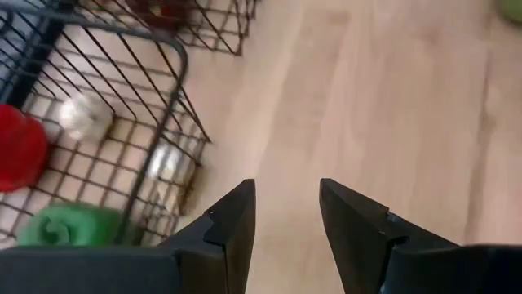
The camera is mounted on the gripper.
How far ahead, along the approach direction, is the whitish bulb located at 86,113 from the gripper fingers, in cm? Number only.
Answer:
15.8
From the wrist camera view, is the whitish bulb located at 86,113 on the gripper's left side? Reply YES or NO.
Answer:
YES
